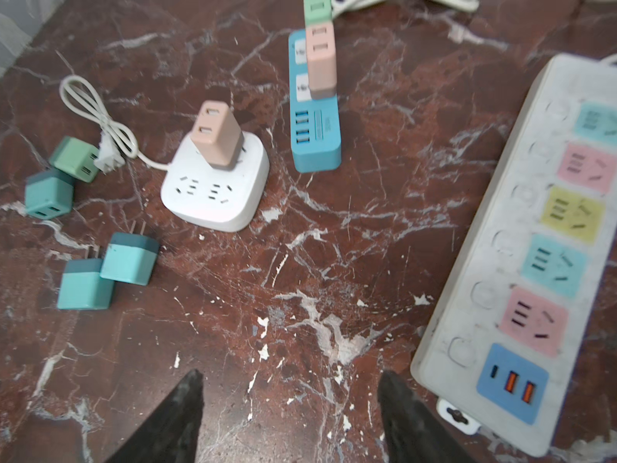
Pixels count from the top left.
pixel (109, 79) z-depth = 368 mm
pixel (165, 233) camera depth = 277 mm
depth reading for pixel (115, 199) = 298 mm
closest between pixel (504, 118) and pixel (112, 391) = pixel (112, 391)
pixel (58, 386) depth value = 235 mm
range to pixel (562, 305) = 195 mm
pixel (165, 233)–pixel (58, 386) distance = 170 mm
estimated 3D distance, pixel (504, 118) to pixel (109, 79) = 513 mm
